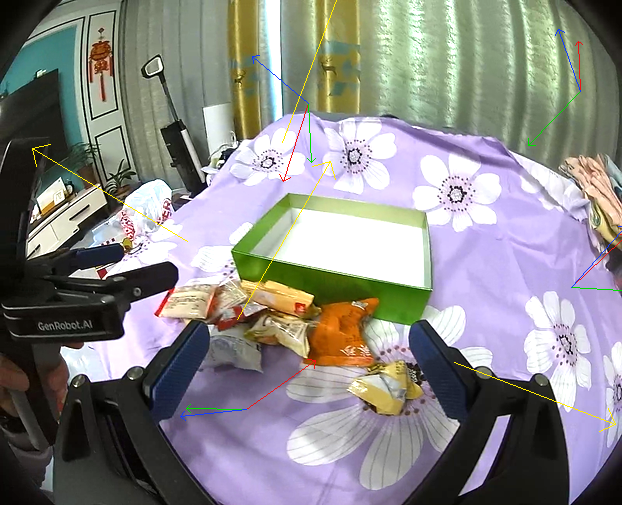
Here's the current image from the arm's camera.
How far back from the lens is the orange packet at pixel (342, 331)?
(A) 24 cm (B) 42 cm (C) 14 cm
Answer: (A) 24 cm
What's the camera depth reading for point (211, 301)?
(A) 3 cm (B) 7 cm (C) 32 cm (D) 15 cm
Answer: (C) 32 cm
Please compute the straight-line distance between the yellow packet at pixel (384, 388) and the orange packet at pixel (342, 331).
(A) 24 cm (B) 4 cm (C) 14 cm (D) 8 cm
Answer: (D) 8 cm
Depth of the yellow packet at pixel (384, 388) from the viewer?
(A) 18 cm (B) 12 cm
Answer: (A) 18 cm
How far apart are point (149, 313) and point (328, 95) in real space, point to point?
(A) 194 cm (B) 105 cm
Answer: (B) 105 cm
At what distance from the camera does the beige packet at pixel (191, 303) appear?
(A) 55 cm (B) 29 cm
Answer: (B) 29 cm
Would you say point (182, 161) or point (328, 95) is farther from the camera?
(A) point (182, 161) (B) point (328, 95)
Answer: (A) point (182, 161)
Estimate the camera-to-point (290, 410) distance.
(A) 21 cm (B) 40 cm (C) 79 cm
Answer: (A) 21 cm
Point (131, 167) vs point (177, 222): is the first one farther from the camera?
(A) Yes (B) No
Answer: (A) Yes
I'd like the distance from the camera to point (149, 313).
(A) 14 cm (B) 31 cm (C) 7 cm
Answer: (B) 31 cm
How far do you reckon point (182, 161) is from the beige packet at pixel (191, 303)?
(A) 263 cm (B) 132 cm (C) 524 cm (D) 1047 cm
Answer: (B) 132 cm
